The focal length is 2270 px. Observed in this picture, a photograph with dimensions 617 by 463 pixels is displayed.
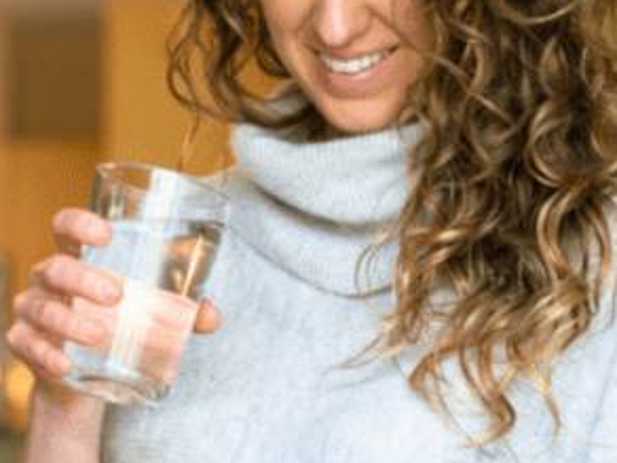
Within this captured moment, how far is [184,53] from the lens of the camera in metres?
1.50

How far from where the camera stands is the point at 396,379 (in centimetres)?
131

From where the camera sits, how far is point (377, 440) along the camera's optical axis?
128cm

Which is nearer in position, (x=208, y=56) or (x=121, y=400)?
(x=121, y=400)

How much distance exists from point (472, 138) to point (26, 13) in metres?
5.93

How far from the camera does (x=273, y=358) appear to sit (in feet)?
4.50

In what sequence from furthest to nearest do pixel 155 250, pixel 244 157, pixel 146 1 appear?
pixel 146 1, pixel 244 157, pixel 155 250

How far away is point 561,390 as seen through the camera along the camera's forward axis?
50.6 inches

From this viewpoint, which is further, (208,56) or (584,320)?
(208,56)

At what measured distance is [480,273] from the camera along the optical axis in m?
1.30

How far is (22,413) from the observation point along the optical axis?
733 cm

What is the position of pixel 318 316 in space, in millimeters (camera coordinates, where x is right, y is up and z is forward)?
(6, -51, 1378)

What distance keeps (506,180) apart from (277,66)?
0.22m

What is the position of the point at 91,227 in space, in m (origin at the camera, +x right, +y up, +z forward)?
(-0.11, 0.00, 1.19)

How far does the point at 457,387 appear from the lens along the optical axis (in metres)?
1.28

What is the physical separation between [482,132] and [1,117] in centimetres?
593

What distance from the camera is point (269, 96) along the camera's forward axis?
1452 mm

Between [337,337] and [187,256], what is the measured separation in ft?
0.56

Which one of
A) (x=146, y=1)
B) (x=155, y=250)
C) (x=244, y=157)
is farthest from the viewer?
(x=146, y=1)

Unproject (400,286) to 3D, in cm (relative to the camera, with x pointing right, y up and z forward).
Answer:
(5, -3, 131)

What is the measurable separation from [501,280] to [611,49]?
0.53 ft

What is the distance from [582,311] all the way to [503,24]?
180mm
